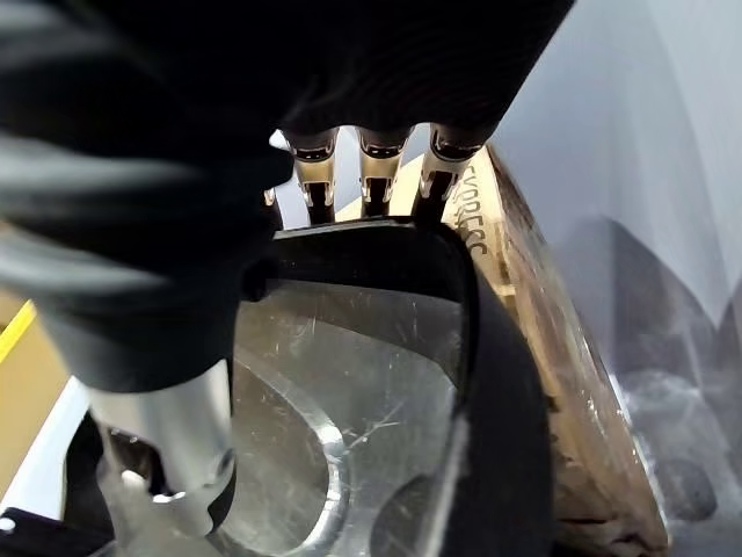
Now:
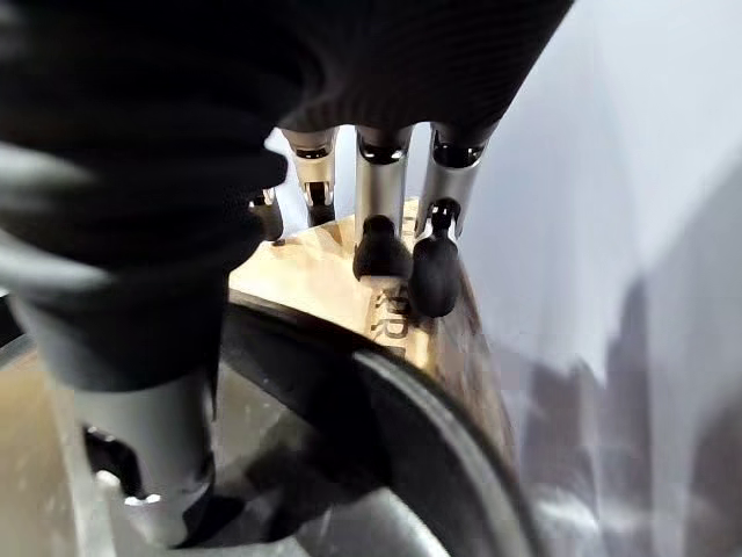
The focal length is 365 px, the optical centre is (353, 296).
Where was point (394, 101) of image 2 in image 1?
on the gripper
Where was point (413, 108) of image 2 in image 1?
on the gripper
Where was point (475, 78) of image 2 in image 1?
on the gripper
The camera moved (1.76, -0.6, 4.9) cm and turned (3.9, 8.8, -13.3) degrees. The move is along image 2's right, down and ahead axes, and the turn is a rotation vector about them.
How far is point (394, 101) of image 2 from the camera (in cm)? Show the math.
Match in image 1: it moves with the camera, so can't triangulate
Depth: about 8.1 cm
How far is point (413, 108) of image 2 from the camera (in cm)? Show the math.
Match in image 1: it moves with the camera, so can't triangulate
Depth: about 8.5 cm
